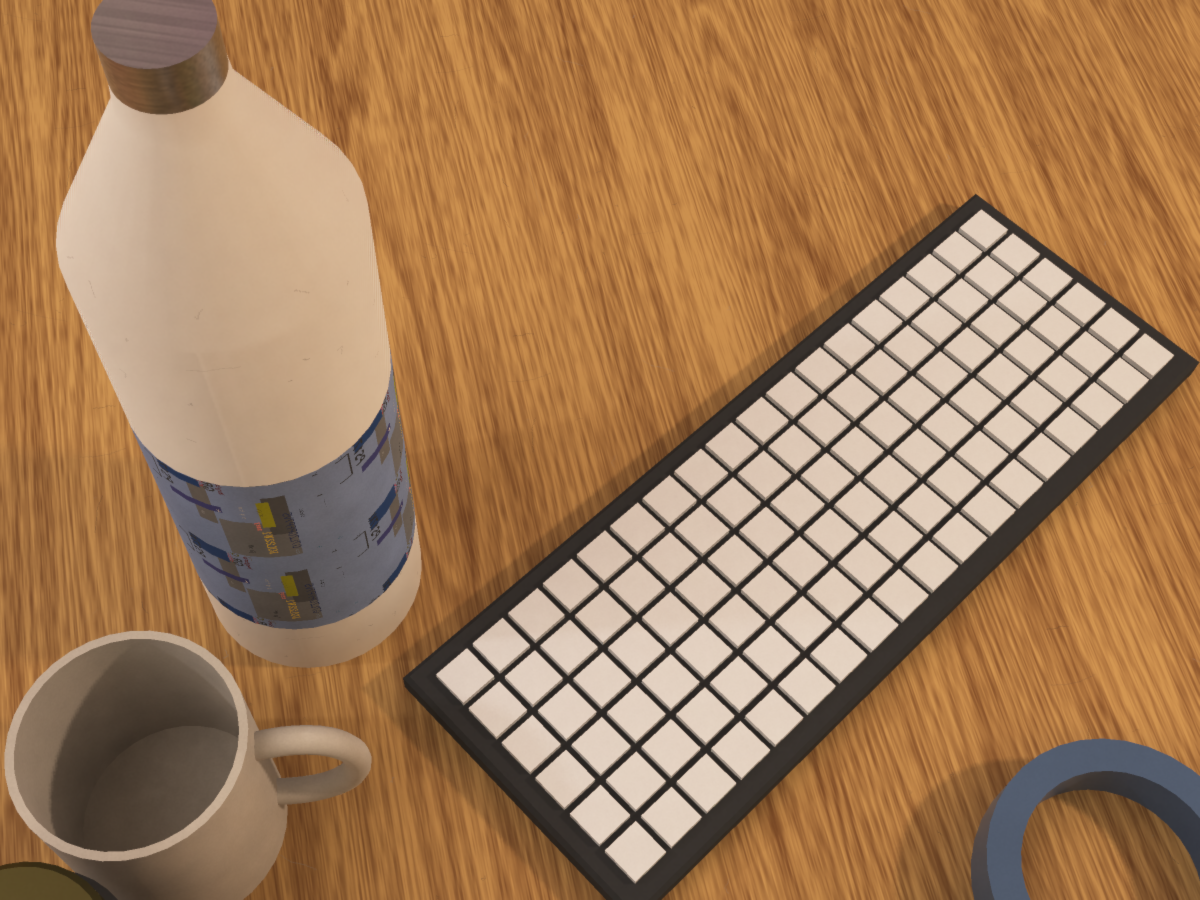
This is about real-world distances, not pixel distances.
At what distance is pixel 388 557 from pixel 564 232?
22.0 cm

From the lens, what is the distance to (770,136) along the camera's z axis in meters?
0.767

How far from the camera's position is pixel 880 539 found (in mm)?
640

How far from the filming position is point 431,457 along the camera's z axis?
2.203 ft

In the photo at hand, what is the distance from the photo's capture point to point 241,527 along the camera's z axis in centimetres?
51.2

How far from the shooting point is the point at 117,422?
0.674 m

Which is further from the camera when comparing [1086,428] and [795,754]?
[1086,428]

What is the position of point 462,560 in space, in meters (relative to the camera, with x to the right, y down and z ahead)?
(-0.058, 0.046, 0.648)

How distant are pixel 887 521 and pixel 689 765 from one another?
135 millimetres

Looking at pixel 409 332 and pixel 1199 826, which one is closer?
pixel 1199 826

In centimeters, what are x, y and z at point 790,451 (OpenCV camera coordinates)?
(8.1, 0.1, 66.0)

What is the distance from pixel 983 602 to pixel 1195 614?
0.292 feet

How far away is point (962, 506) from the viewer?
65.3 cm

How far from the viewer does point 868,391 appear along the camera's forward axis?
676 millimetres

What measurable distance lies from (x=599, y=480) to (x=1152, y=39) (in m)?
0.394

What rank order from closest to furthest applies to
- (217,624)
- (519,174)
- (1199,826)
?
(1199,826), (217,624), (519,174)

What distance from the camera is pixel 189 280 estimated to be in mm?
408
